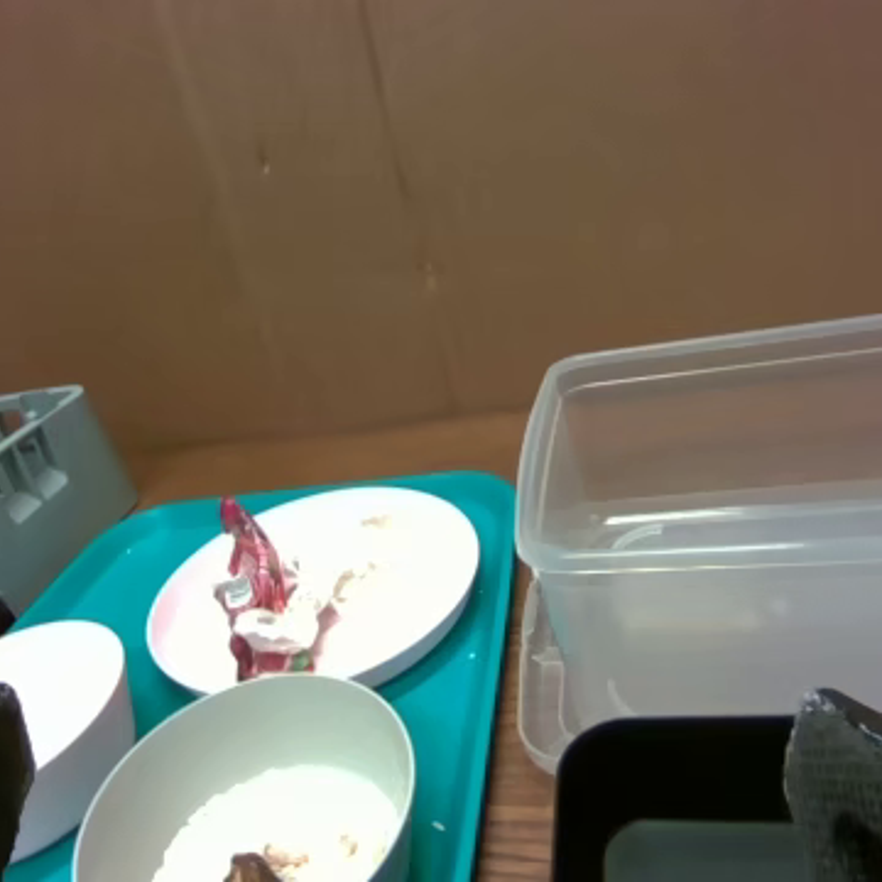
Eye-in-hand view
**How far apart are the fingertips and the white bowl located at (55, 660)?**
13.9 in.

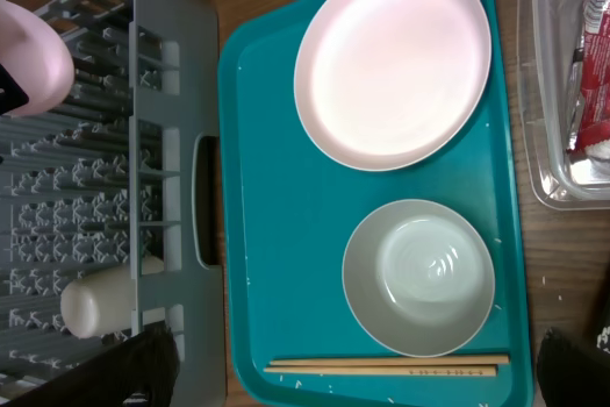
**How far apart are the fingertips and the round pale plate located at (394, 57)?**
12.1 in.

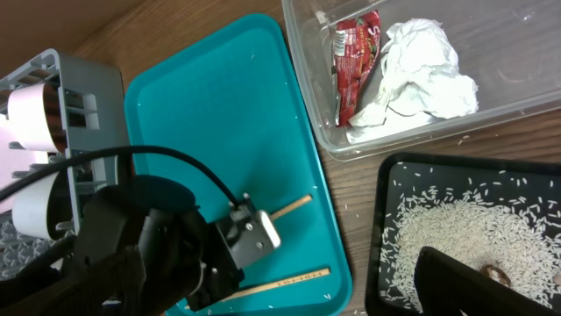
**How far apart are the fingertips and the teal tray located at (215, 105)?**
14.4 in.

